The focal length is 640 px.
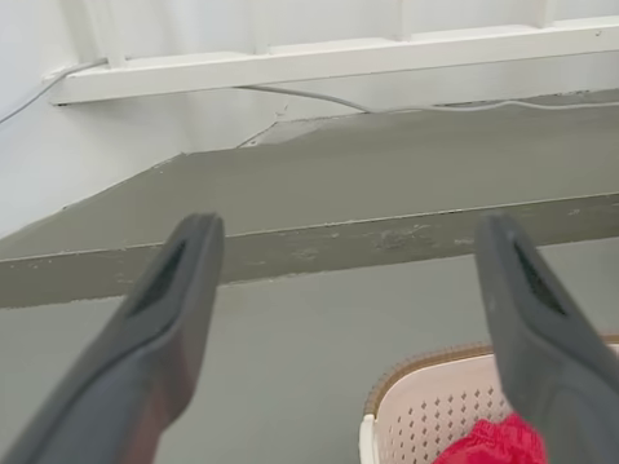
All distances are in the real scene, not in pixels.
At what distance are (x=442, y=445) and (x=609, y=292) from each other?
0.340 m

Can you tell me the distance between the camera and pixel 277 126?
1.085 meters

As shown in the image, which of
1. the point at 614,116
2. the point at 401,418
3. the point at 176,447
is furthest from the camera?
the point at 614,116

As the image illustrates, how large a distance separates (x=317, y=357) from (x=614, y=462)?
0.673 meters

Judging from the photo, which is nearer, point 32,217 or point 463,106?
point 32,217

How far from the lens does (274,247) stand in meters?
0.823

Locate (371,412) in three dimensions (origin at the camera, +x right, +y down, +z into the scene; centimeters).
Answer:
(4.9, 14.0, 49.5)

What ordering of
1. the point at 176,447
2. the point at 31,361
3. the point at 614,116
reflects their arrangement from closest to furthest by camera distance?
1. the point at 176,447
2. the point at 31,361
3. the point at 614,116

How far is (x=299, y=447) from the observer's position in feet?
2.088

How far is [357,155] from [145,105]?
1.066ft

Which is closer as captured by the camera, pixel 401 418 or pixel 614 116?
pixel 401 418

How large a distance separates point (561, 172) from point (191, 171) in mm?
539

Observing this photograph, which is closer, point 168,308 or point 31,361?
point 168,308

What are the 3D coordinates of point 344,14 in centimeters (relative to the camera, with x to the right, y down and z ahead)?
(5.9, -36.3, 103.7)

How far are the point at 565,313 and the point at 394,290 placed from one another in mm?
730

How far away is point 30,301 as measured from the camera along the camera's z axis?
2.755 feet

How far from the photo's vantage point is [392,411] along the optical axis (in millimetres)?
524

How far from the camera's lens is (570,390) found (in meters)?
0.075

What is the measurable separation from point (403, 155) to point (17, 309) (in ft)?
1.902

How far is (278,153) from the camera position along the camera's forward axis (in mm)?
995

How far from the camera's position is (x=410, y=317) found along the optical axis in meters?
0.767

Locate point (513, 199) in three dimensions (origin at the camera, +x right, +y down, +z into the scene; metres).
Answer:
(0.270, -0.043, 0.825)

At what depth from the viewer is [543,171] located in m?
0.876
